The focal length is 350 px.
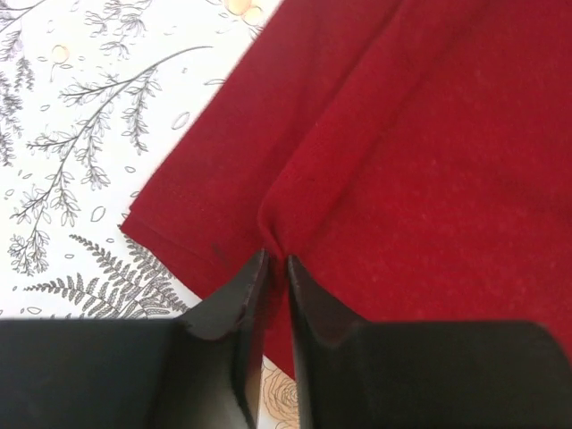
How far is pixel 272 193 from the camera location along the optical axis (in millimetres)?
161

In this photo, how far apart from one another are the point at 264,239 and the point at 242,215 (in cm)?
1.9

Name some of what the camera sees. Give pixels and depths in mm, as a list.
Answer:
- crimson t-shirt [429, 161]: 164 mm

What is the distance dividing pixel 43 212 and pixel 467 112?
220mm

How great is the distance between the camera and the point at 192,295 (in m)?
0.187

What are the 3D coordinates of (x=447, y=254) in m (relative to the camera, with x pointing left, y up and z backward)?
(-0.081, -0.018, -0.168)

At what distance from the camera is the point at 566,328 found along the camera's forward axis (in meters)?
0.167

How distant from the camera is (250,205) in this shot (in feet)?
0.561

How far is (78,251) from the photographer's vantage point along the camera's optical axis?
189mm

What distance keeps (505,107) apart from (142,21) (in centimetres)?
17.6

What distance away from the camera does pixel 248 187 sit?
0.170 m

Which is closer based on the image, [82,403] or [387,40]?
[82,403]

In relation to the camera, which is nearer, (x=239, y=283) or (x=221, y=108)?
(x=239, y=283)

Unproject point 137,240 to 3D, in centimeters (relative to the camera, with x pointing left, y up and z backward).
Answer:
(7.4, -1.2, -18.3)

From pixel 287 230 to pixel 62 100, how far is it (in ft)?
0.437

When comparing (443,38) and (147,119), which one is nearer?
(443,38)

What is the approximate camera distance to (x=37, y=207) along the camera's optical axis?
187mm

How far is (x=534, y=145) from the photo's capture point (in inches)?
6.22
